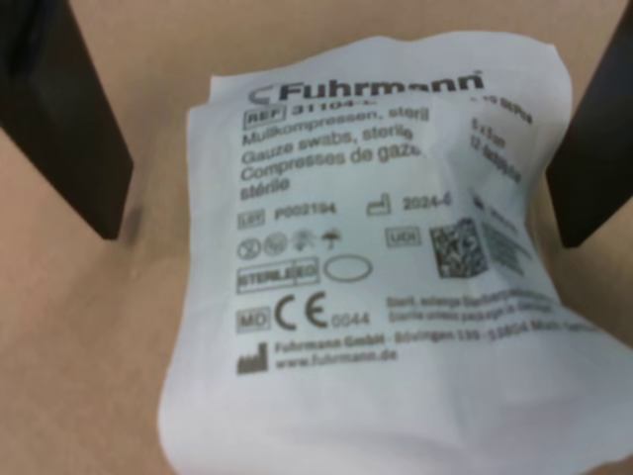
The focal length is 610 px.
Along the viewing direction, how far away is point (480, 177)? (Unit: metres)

It's roughly 0.095 m from the lens.

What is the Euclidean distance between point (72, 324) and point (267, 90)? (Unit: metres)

0.057 m or so.

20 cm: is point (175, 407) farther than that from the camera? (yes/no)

No

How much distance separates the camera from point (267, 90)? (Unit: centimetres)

About 11.3 cm.

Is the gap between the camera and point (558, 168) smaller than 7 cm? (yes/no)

No

